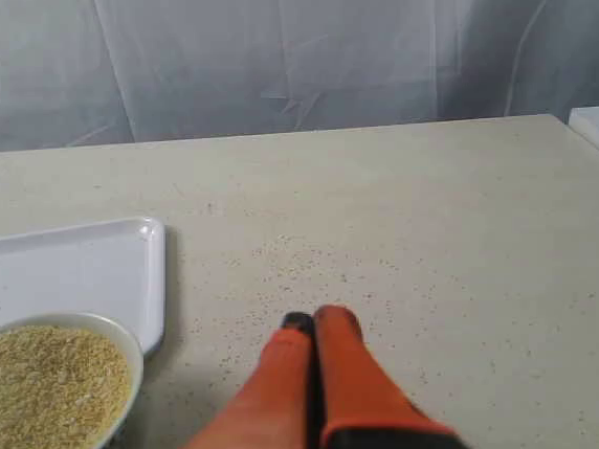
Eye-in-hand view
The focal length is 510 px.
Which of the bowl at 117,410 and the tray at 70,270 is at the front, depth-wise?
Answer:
the bowl
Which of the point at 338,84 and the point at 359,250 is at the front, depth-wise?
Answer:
the point at 359,250
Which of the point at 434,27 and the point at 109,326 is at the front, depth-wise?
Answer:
the point at 109,326
